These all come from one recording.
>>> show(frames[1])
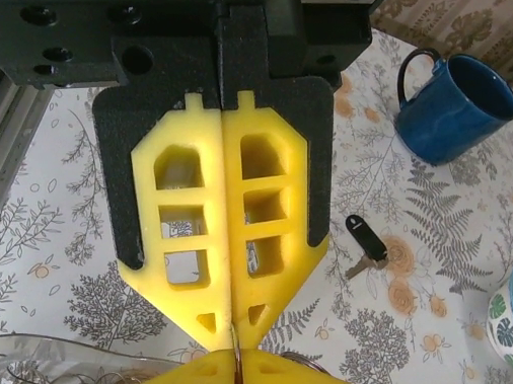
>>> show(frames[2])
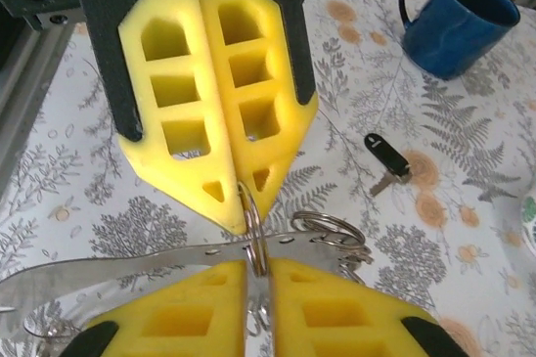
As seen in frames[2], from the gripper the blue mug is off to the right.
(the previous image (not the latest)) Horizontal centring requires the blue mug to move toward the left.
